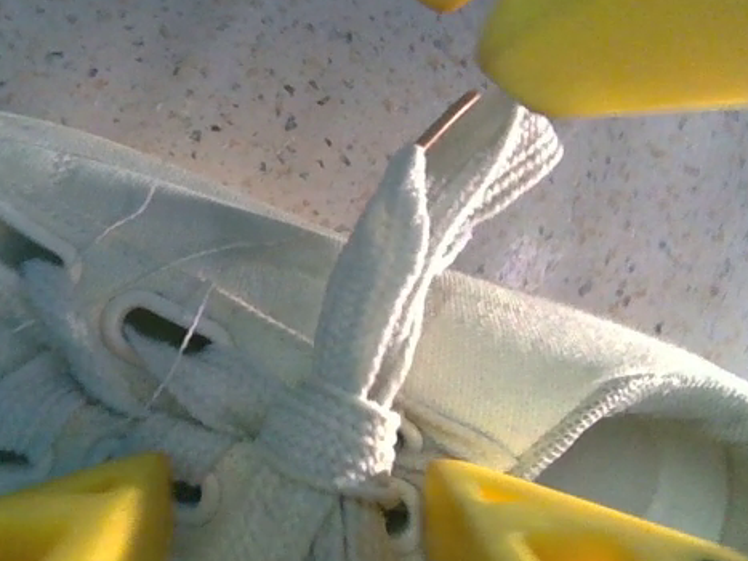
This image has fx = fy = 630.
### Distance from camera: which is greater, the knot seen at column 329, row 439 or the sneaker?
The sneaker

